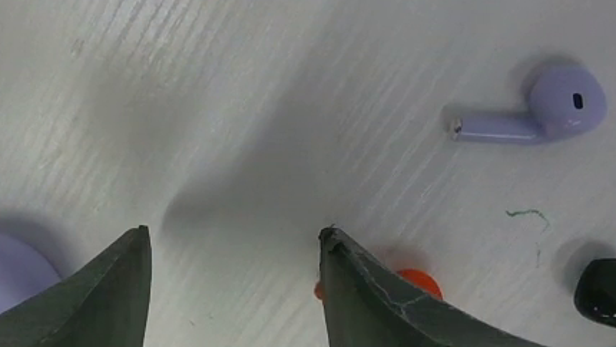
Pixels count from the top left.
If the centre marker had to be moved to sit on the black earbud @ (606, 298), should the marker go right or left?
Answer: right
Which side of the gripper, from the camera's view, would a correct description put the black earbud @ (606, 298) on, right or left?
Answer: right
